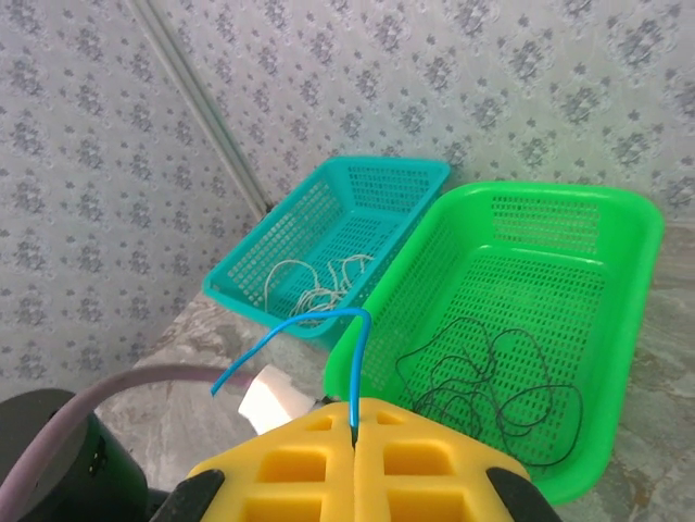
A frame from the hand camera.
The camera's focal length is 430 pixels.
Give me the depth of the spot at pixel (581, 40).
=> The camera is 0.472 metres from the spot at pixel (581, 40).
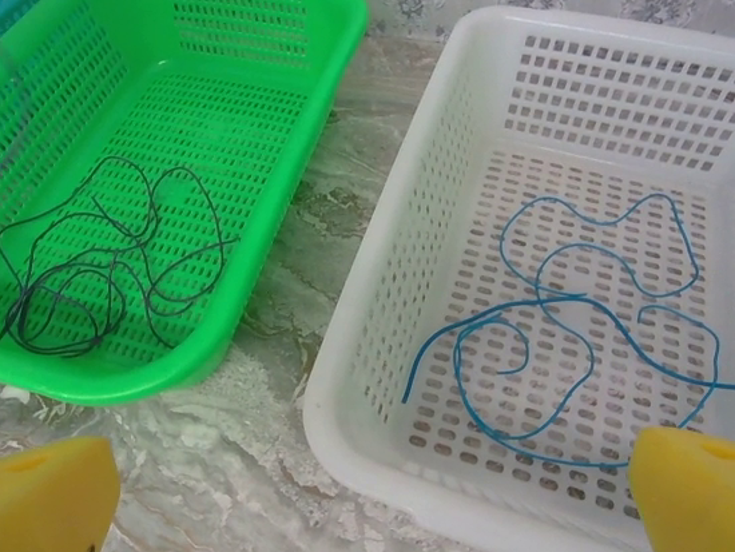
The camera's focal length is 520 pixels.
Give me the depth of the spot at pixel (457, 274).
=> The camera is 0.376 metres from the spot at pixel (457, 274).
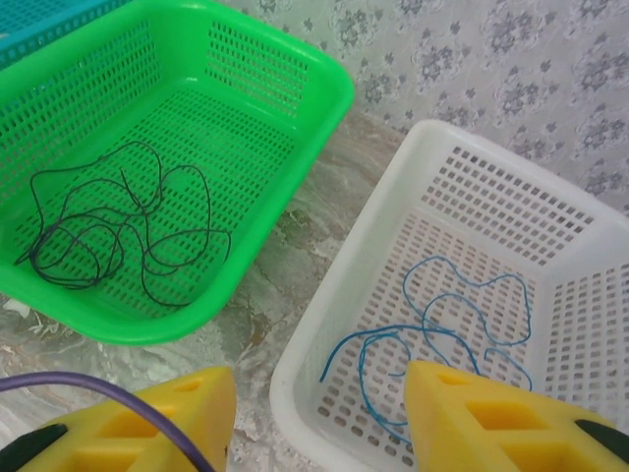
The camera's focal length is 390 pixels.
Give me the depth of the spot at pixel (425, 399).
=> The camera is 0.079 metres from the spot at pixel (425, 399).
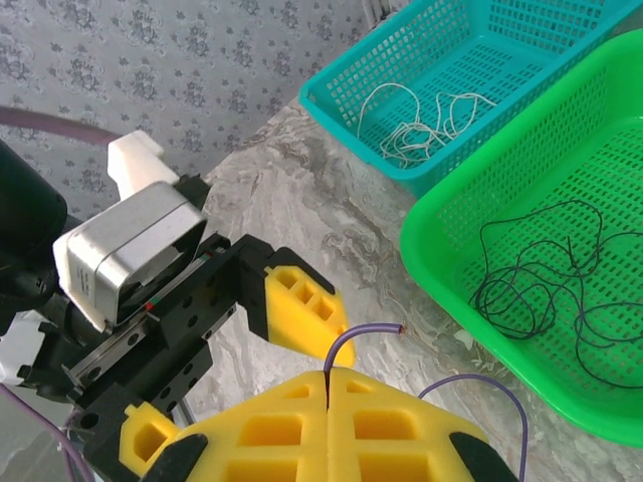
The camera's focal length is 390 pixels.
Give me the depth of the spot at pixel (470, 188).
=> The camera is 0.401 metres from the spot at pixel (470, 188).
